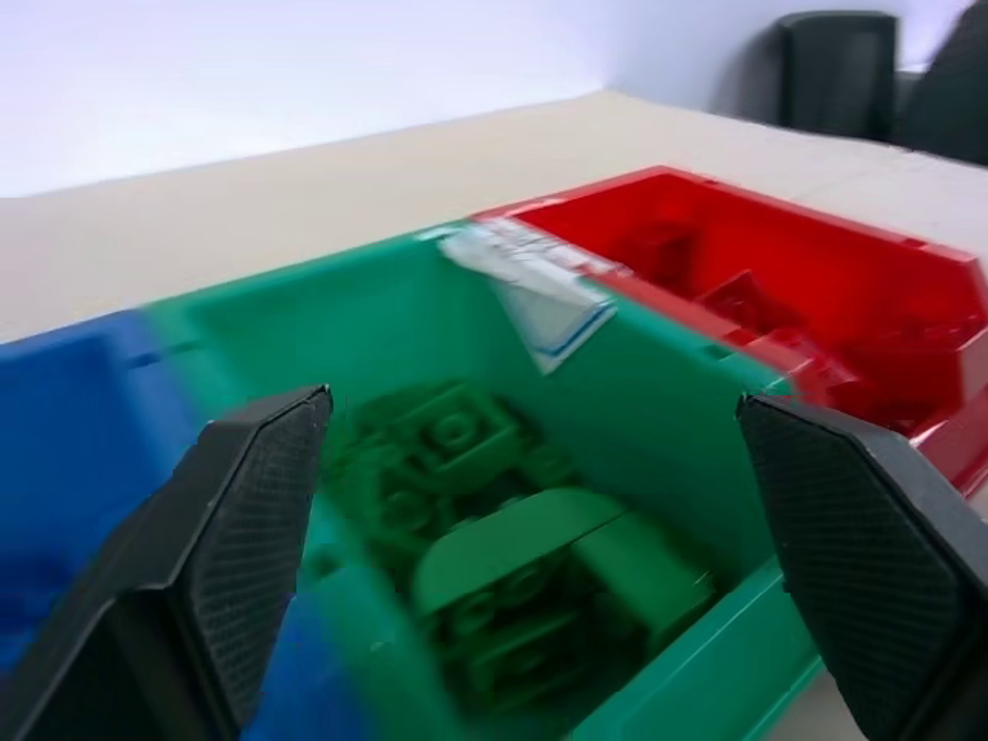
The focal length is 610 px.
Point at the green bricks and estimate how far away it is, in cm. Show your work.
Position in the image: (494, 541)
Opposite edges: (438, 652), (666, 538)
Apparent size = √((666 - 438)² + (652 - 538)²) = 255 px
Actual size ≈ 7.1 cm
Distance from the camera = focal length × actual size / apparent size = 610 × 7.1 / 255 = 17.0 cm
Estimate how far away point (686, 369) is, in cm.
17.5
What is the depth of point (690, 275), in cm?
31.6
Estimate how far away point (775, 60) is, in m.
0.95
